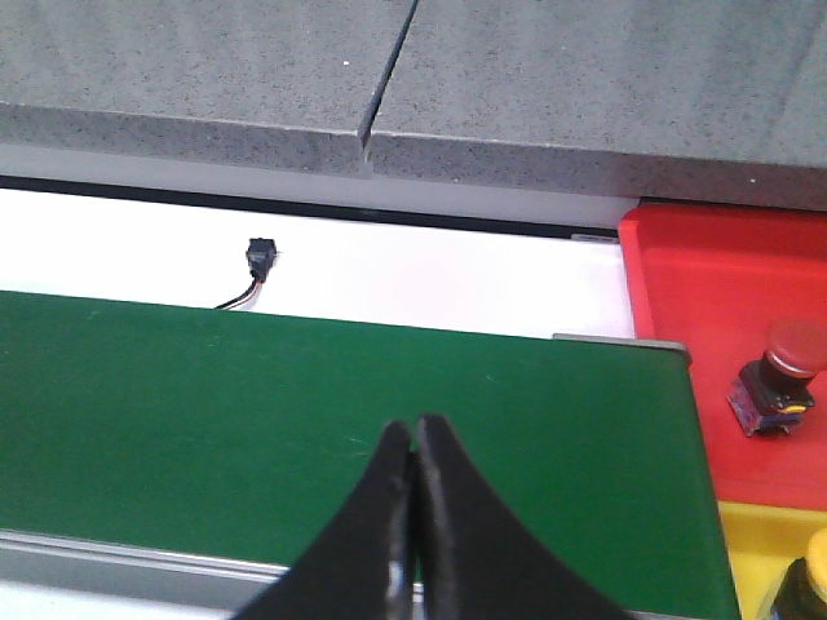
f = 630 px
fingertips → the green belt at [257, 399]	24.9 cm
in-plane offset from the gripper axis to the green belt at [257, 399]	8.8 cm left; 10.5 cm down
